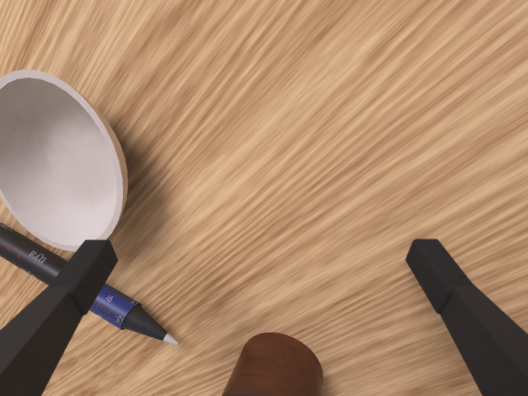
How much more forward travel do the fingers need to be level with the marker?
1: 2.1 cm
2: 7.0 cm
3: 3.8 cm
1: 2.1 cm
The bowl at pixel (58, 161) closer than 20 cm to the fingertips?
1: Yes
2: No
1: Yes
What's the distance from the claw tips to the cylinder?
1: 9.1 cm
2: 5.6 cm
2: 5.6 cm
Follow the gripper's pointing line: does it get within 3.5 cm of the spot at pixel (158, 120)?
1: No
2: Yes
1: No
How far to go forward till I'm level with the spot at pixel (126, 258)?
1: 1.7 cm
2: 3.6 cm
2: 3.6 cm
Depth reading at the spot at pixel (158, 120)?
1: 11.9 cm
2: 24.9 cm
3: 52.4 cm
1: 11.9 cm
